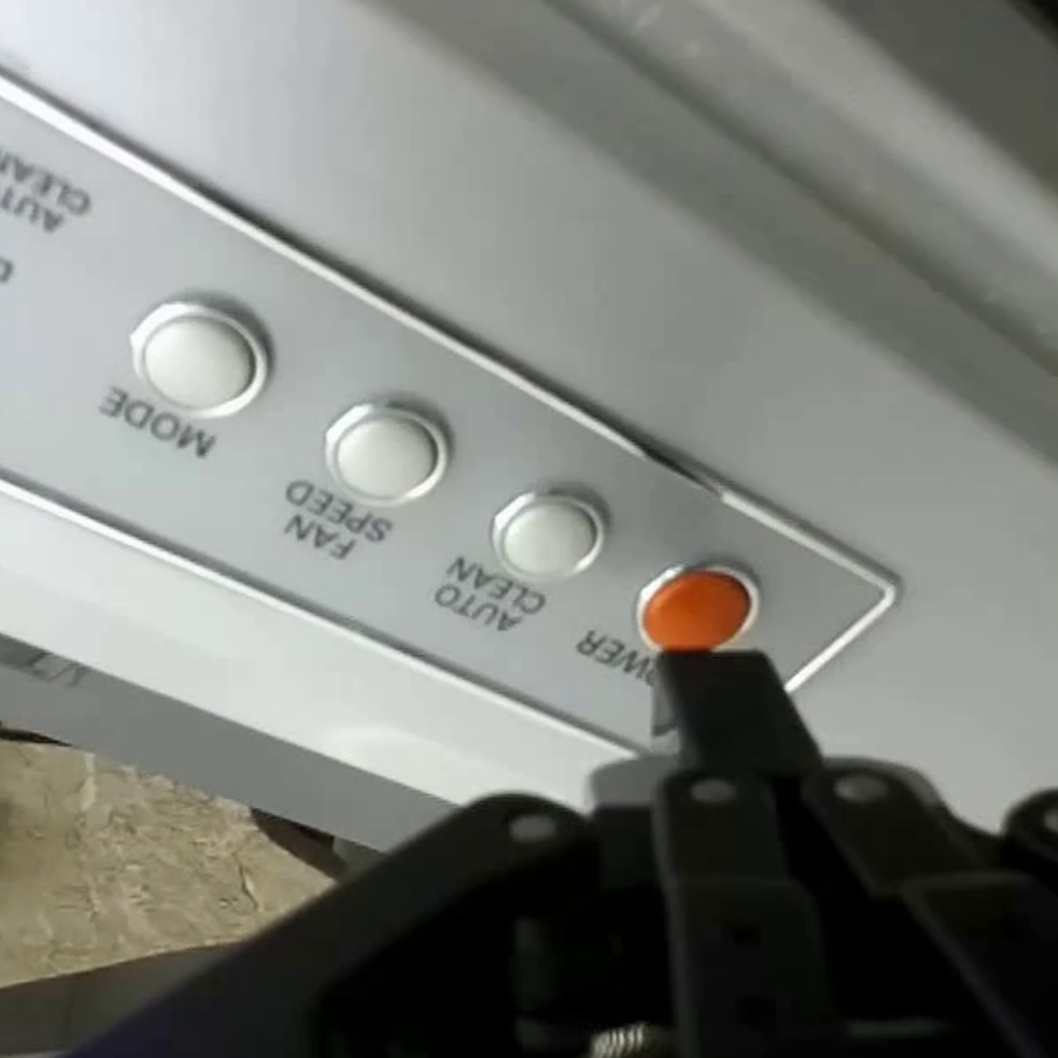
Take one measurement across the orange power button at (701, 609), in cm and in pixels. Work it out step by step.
Real span ≈ 1.8 cm
Edges: (636, 609), (756, 609)
Span in pixels = 756 - 636 = 120 px
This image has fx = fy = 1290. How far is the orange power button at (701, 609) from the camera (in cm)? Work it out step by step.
Depth = focal length × real span / span in pixels = 1290 × 1.8 / 120 = 19.4 cm
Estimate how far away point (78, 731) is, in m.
0.295
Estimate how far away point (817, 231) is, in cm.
16.3
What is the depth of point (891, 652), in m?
0.201
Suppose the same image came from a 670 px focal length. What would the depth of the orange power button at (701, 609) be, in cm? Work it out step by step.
Depth = focal length × real span / span in pixels = 670 × 1.8 / 120 = 10.1 cm
